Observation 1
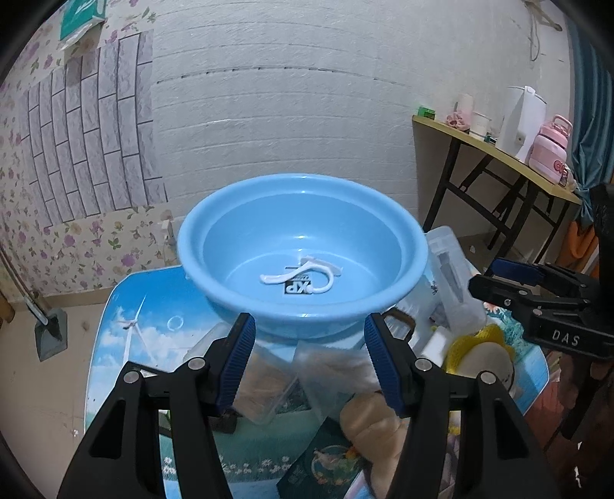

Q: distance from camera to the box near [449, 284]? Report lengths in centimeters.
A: It's 20.0 centimeters away.
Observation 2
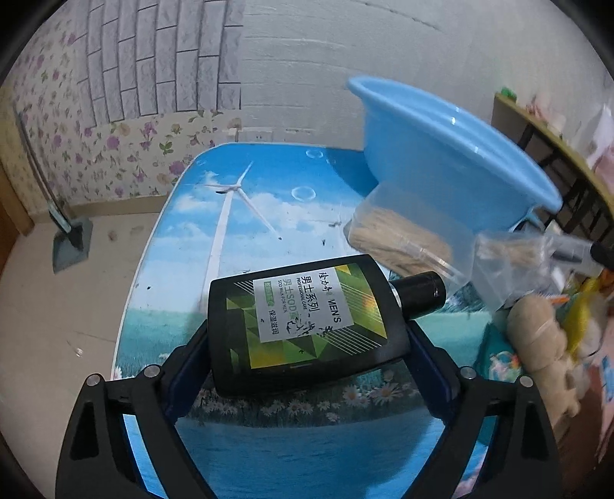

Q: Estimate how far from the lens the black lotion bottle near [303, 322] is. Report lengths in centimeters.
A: The black lotion bottle near [303, 322] sits about 9.8 centimeters away.
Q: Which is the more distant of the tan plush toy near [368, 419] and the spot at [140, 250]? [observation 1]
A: Probably the spot at [140, 250].
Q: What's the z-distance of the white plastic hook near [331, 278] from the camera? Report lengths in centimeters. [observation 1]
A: Around 29.4 centimeters.
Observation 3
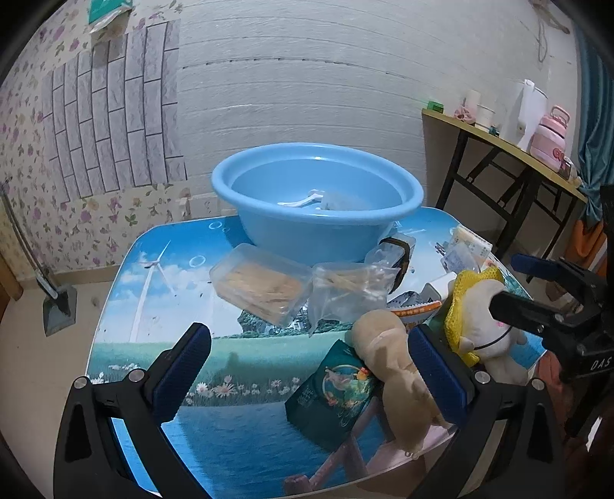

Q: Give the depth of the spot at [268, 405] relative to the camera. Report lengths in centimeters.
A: Approximately 15.0 centimeters.
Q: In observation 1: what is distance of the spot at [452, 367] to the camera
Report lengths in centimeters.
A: Around 16.0 centimeters.
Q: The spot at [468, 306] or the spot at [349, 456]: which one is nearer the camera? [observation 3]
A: The spot at [349, 456].
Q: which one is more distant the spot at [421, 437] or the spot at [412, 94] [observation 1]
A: I think the spot at [412, 94].
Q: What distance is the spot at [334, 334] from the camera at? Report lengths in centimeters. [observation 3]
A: Estimated at 20.6 centimeters.
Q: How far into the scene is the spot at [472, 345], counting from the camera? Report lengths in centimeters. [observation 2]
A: It's 12.7 centimeters away.
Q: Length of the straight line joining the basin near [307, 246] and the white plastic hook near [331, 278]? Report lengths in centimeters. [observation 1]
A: That's roughly 7.3 centimeters.
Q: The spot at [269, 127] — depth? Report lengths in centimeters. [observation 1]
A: It's 63.6 centimeters away.
